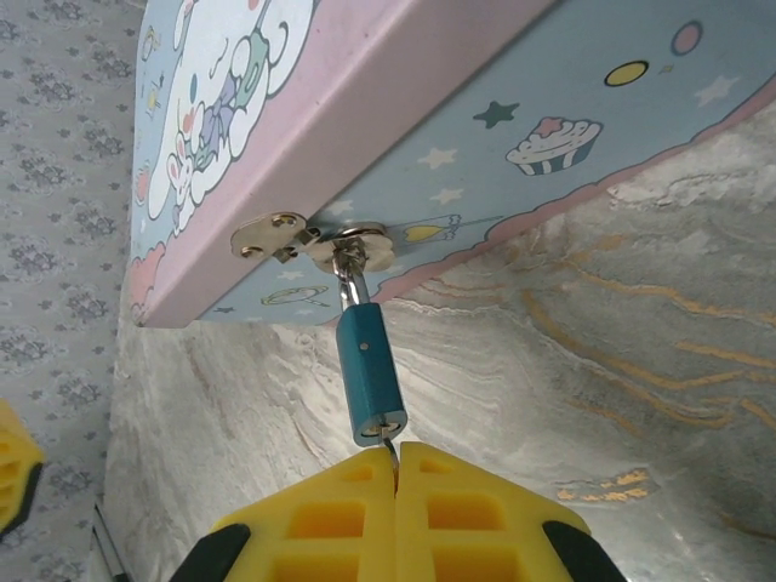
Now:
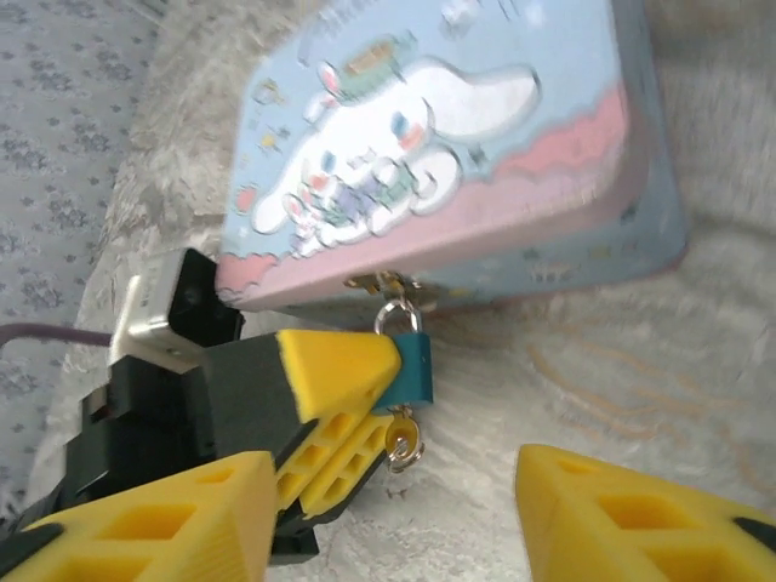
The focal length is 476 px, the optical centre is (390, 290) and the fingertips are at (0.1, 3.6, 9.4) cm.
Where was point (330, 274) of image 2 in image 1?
[206, 244]
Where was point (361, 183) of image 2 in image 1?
[221, 93]
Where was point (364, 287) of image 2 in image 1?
[270, 255]
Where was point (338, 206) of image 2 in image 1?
[204, 141]
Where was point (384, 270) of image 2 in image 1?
[275, 215]
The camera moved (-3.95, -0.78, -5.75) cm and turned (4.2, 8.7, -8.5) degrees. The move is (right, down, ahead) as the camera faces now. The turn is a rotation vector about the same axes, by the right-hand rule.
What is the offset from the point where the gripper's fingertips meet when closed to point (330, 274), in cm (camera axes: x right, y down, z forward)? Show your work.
Match in image 1: (206, 244)
Lens distortion: small
Without the rotation = (206, 244) rotated by (-4.2, -8.7, 8.5) degrees = (126, 243)
Disparity in x = 126 − 330 = -204 px
Pixels from centre = 126 − 390 = -264 px
Depth = (focal length × move right − pixels from centre × move ahead) / disparity = (476 × (-3.95) − (-264) × (-5.75)) / (-204) = (-1880.2 − 1518) / (-204) = -3398.2 / (-204) = 16.7 cm
Right of the camera = (x − centre x) × depth / focal length = (330 − 390) × 16.7 / 476 = -2.1 cm
Down from the camera = (y − centre y) × depth / focal length = (274 − 290) × 16.7 / 476 = -0.6 cm
From the fingertips = (right, down, depth) − fingertips = (-2.1, -0.6, 16.7) − (0.1, 3.6, 9.4) = (-2.2, -4.2, 7.3) cm
Between the fingers? no
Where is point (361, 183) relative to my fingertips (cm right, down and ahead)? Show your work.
Match in image 1: (221, 93)
Lens distortion: small
Without the rotation = (221, 93) rotated by (-4.2, -8.7, 8.5) degrees = (172, 93)
Disparity in x = 172 − 361 = -189 px
Pixels from centre = 172 − 390 = -218 px
Depth = (focal length × move right − pixels from centre × move ahead) / disparity = (476 × (-3.95) − (-218) × (-5.75)) / (-189) = (-1880.2 − 1253.5) / (-189) = -3133.7 / (-189) = 16.6 cm
Right of the camera = (x − centre x) × depth / focal length = (361 − 390) × 16.6 / 476 = -1.0 cm
Down from the camera = (y − centre y) × depth / focal length = (183 − 290) × 16.6 / 476 = -3.7 cm
From the fingertips = (right, down, depth) − fingertips = (-1.0, -3.7, 16.6) − (0.1, 3.6, 9.4) = (-1.1, -7.3, 7.2) cm
Between the fingers? no
